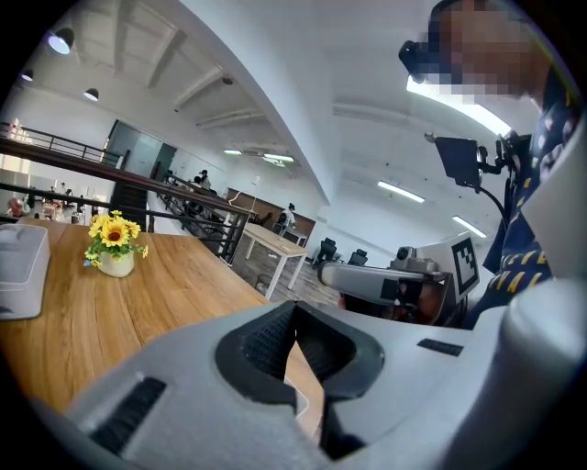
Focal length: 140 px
I need to know if the surface at (313, 148) is closer than 4.2 meters to the camera.
Options: No | Yes
Yes
I need to know if the surface at (198, 289) is closer than 0.72 meters to the camera.
Options: Yes | No
Yes
I need to know if the surface at (223, 115) is closer than 1.6 meters to the camera.
Options: Yes | No
No
I need to know if the surface at (282, 288) is closer than 3 meters to the camera.
Options: No | Yes
Yes
I need to know if the surface at (289, 275) is closer than 6 meters to the camera.
Options: No | Yes
Yes
I need to know if the surface at (183, 239) is closer than 0.29 meters to the camera.
Options: No | Yes
No
Say the depth of the surface at (379, 119).
Options: 3.35 meters | 1.84 meters
1.84 meters
